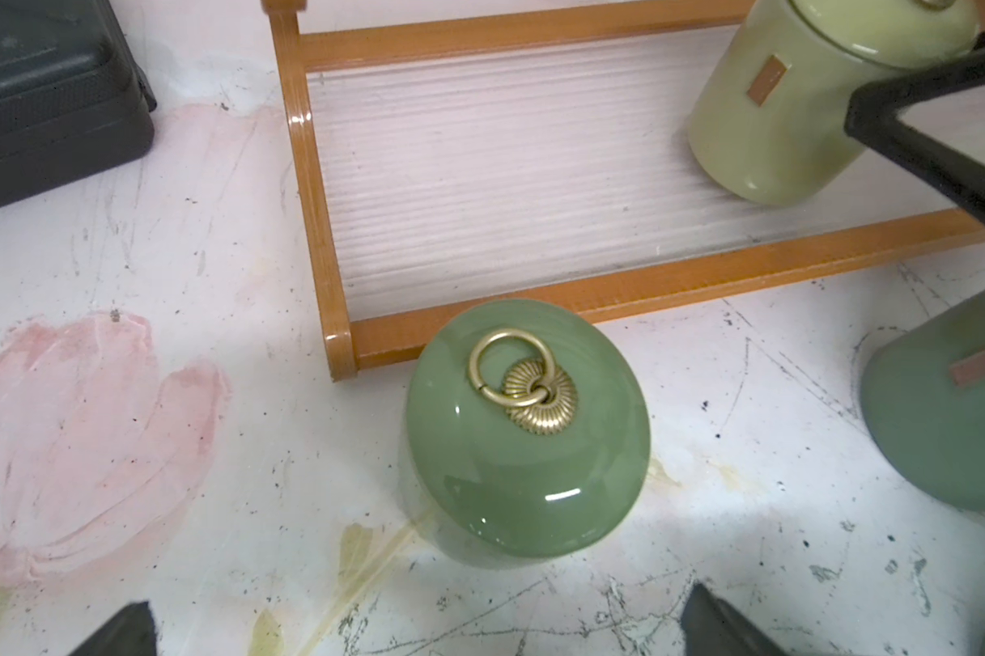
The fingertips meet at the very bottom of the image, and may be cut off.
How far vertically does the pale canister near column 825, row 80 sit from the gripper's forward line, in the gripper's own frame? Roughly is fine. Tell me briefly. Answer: 71 mm up.
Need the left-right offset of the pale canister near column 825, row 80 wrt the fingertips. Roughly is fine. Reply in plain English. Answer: For the pale canister near column 825, row 80: 164 mm to the right.
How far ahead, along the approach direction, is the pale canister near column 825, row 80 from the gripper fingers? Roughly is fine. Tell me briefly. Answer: 177 mm in the pointing direction.
